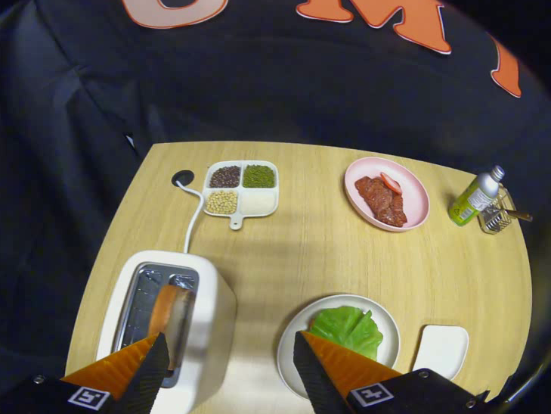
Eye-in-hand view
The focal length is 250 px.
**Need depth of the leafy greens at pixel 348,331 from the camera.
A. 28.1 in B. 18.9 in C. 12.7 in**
C.

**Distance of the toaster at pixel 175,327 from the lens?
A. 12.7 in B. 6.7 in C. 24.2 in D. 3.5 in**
B.

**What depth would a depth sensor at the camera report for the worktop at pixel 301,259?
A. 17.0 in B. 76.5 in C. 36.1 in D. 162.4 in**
A.

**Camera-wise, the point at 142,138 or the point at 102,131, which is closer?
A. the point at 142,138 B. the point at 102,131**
B.

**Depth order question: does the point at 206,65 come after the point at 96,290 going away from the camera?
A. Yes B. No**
A.

